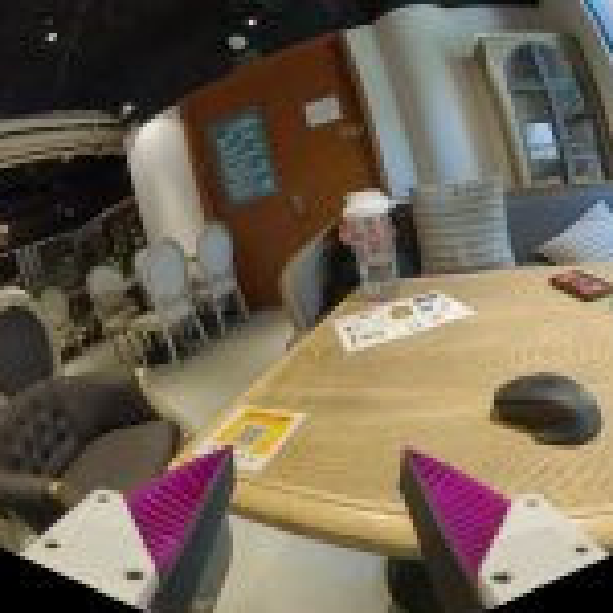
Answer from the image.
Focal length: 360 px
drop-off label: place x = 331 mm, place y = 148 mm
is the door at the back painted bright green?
no, the door is a reddish brown.
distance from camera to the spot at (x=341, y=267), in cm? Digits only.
150.9
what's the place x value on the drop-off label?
the place x value is 331 mm.
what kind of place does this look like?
it looks like a café or lounge, with several chairs and a cushioned sofa.
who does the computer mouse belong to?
i can't tell who owns it from a photo.
